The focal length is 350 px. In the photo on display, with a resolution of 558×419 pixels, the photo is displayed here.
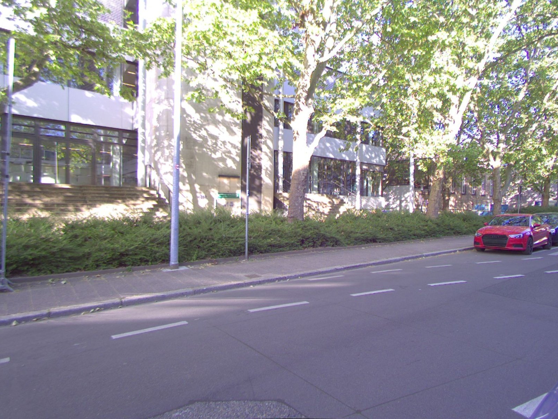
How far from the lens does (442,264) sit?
9469mm

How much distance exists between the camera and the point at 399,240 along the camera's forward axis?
13926 mm

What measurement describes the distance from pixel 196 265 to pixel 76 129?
54.4ft

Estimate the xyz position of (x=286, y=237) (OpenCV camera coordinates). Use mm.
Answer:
(246, 817, 10597)

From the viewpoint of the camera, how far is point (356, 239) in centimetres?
1246

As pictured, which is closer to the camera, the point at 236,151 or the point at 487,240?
the point at 487,240

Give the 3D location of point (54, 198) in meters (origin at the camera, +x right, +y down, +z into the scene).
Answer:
(-8.33, -0.40, 13.24)

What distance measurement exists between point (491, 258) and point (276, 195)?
1294 cm

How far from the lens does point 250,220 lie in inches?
437

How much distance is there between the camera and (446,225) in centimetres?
1615

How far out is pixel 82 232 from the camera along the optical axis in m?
7.98

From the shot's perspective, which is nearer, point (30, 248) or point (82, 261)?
point (30, 248)

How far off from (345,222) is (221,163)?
7.76m

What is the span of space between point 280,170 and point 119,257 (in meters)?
14.5

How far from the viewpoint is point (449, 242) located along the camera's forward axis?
14.3m

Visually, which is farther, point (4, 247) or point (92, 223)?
point (92, 223)

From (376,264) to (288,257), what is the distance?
249 centimetres

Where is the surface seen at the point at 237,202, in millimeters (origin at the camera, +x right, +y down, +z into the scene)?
(-2184, -359, 18532)

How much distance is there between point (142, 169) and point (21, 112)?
6381 millimetres

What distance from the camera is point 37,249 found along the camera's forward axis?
678 centimetres

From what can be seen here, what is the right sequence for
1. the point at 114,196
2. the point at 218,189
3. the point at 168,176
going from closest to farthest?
the point at 114,196 < the point at 168,176 < the point at 218,189

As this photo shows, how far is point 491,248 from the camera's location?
13250 millimetres

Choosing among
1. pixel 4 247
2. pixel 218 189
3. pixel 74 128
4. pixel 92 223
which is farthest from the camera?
pixel 74 128
